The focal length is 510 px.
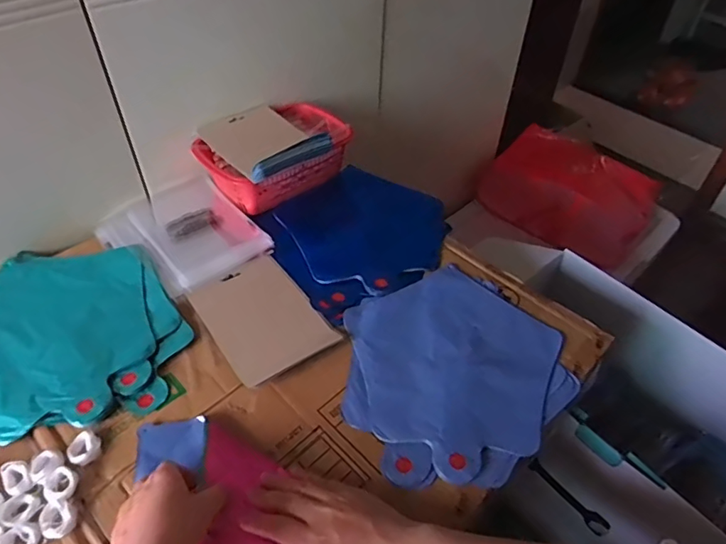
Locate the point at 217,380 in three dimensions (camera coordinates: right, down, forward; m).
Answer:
(-0.155, 0.115, 0.543)

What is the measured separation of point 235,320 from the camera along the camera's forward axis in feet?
1.97

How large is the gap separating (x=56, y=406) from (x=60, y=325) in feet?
0.37

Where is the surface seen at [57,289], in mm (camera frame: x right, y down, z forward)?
(-369, 21, 620)

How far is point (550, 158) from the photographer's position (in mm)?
1438

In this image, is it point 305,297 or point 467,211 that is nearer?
point 305,297

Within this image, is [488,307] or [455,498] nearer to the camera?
[455,498]

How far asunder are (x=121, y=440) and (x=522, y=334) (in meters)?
0.45

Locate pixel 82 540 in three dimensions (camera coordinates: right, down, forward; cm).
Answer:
(-23.6, 22.6, 43.4)

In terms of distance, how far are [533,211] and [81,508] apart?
4.402 feet

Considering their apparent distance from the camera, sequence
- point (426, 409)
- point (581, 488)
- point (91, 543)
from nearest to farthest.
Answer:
point (91, 543), point (426, 409), point (581, 488)

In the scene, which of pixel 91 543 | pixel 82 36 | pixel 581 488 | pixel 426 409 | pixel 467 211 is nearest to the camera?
pixel 91 543

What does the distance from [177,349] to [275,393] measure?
0.13m

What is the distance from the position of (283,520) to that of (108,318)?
0.32 meters

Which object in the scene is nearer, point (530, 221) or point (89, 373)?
point (89, 373)

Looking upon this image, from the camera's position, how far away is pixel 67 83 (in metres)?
0.63

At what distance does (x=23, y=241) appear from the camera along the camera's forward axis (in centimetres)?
67.2

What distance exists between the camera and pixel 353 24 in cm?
89.1

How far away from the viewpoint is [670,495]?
58.2 cm

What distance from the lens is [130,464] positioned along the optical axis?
0.48m

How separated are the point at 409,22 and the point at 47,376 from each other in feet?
3.51

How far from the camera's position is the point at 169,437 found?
494 mm

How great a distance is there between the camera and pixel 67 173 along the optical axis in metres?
0.68
